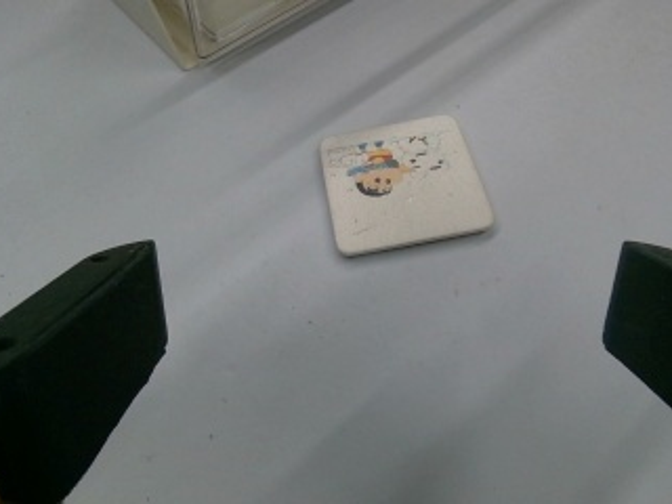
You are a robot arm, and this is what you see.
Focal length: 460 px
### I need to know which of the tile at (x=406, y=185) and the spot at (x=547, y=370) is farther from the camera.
The tile at (x=406, y=185)

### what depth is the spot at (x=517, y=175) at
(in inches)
6.9 in

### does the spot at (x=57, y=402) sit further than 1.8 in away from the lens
Yes

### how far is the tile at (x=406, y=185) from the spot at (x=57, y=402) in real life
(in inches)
5.5 in

